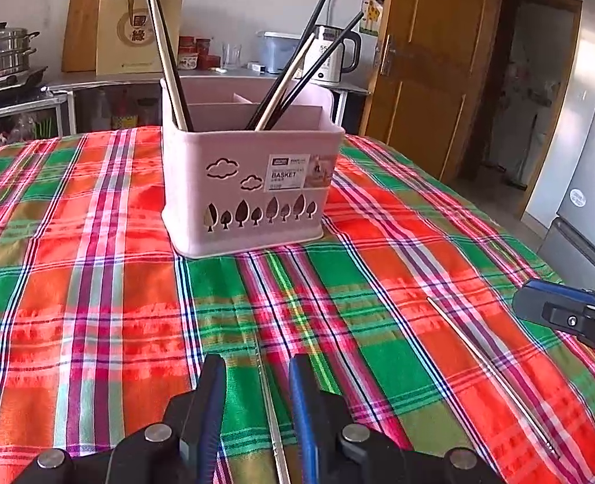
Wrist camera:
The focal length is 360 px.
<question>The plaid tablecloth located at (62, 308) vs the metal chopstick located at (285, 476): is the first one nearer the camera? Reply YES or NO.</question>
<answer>NO.</answer>
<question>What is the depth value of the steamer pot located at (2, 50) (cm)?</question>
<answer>Roughly 79.1 centimeters from the viewpoint.</answer>
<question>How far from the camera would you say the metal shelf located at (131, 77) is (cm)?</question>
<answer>Looks like 102.3 centimeters.</answer>
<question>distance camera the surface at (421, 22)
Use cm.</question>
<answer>The depth is 126.5 centimeters.</answer>
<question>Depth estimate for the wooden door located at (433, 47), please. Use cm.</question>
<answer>About 136.7 centimeters.</answer>
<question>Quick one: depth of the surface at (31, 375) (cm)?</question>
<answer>16.3 centimeters.</answer>
